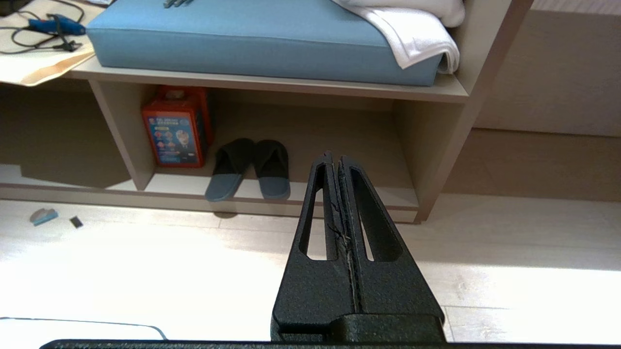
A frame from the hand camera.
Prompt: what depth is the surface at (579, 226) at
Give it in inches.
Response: 38 inches.

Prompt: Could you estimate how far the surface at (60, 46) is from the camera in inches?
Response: 27 inches.

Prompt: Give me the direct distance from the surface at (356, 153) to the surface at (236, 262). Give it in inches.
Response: 20 inches.

